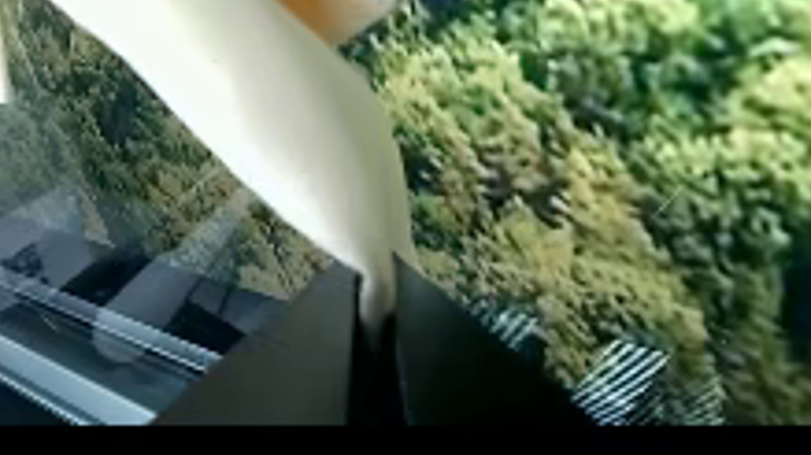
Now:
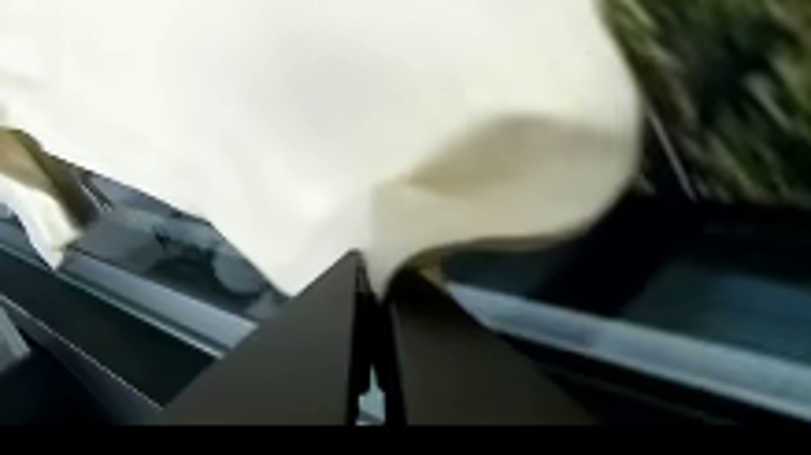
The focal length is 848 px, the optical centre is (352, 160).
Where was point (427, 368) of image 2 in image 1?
on the gripper
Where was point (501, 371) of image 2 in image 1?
on the gripper
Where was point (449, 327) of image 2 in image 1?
on the gripper
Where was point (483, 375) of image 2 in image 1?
on the gripper
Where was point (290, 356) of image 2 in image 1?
on the gripper
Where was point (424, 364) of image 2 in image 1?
on the gripper
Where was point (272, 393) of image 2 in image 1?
on the gripper
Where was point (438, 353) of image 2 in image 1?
on the gripper
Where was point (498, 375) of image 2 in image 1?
on the gripper
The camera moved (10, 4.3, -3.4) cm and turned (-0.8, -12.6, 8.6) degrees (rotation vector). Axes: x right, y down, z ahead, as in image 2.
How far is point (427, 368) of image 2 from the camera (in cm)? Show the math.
In image 1: it moves with the camera, so can't triangulate
Estimated depth ≈ 11.4 cm
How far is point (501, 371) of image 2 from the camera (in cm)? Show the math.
In image 1: it moves with the camera, so can't triangulate
Estimated depth ≈ 11.2 cm
